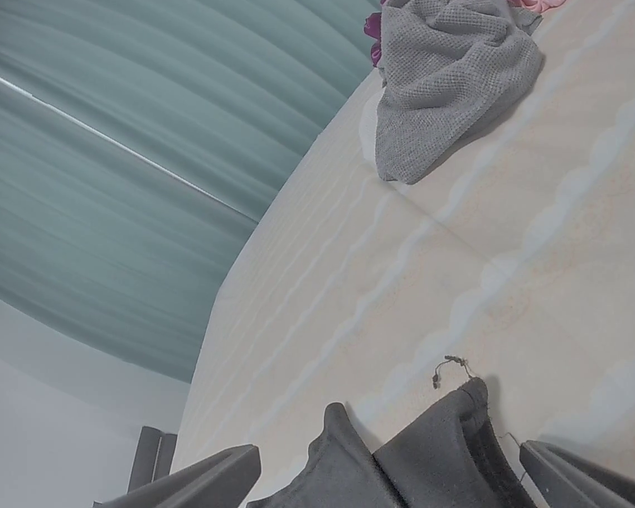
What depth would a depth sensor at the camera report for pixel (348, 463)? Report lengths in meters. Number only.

0.134

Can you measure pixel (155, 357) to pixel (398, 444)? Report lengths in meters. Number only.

2.541

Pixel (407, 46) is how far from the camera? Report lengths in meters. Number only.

0.212

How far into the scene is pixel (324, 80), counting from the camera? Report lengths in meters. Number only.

1.286

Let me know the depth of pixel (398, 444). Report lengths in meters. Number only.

0.111

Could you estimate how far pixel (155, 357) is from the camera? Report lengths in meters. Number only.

2.140

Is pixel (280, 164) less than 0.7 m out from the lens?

no

